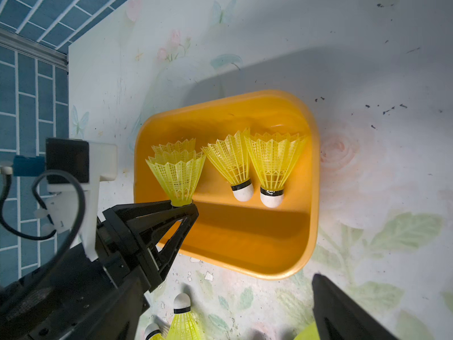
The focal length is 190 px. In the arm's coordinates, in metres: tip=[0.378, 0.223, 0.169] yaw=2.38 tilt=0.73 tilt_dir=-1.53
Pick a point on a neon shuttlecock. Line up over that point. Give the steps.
Neon shuttlecock: at (176, 167)
Spot straight below the gripper: (293, 225)
Error right in the picture ≈ -0.097 m
Error up in the picture ≈ 0.061 m
Picture right, in the arm's axes = (cos(yaw), sin(yaw)) = (cos(2.38), sin(2.38)) = (-0.724, 0.690)
Picture up, in the arm's axes = (-sin(yaw), cos(yaw)) = (-0.690, -0.724)
Move = error right × picture right + error up × picture up = -0.097 × (-0.724, 0.690) + 0.061 × (-0.690, -0.724) = (0.028, -0.111) m
Target = tip + move = (0.378, 0.223) + (0.028, -0.111) = (0.406, 0.112) m
Distance to move = √(0.028² + (-0.111)²) = 0.114 m
Lined up already (within 0.02 m)? 0.114 ≥ 0.02, so no
